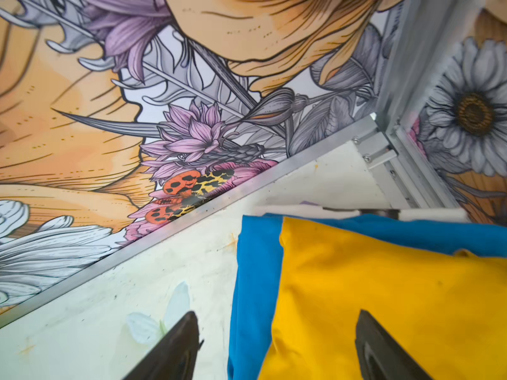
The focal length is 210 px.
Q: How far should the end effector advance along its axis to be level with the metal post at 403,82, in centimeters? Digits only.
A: 19.7
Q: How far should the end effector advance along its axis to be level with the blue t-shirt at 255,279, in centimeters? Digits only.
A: 10.8
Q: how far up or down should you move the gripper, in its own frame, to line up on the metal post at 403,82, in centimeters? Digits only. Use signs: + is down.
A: -9.1
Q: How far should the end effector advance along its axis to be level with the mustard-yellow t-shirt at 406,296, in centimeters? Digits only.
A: 5.2
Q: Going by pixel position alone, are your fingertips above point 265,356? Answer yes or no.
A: yes
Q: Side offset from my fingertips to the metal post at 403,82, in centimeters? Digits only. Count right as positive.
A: 14.1
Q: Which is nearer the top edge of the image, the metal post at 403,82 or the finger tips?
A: the metal post at 403,82
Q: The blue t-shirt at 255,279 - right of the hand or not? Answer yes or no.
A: no
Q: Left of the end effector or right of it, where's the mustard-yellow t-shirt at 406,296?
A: right
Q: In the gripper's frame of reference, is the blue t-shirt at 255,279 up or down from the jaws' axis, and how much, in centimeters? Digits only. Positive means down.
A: 8.6
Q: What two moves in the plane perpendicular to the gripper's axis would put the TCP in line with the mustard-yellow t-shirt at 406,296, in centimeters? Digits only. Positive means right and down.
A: (10.1, 4.7)
